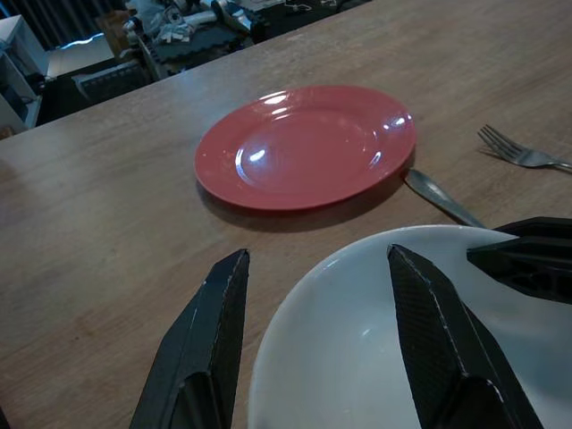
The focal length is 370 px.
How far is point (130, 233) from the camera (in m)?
0.310
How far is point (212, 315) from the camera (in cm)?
7.6
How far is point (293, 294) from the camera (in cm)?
16.8
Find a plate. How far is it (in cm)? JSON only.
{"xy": [310, 147], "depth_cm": 34.4}
